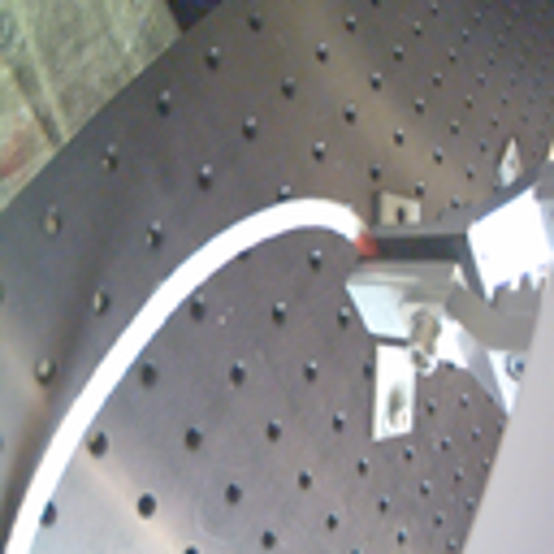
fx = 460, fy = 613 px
depth of point column 36, row 222:
131 millimetres
point column 201, row 45 camera range:
164 millimetres
point column 201, row 45 to point column 192, row 318 straight line:
77 millimetres
farther item, point column 192, row 318 vs point column 465, row 421:
point column 465, row 421
point column 240, row 218 depth (from camera):
174 millimetres
point column 214, row 383 camera depth:
167 millimetres
point column 270, row 361 range from camera:
182 millimetres
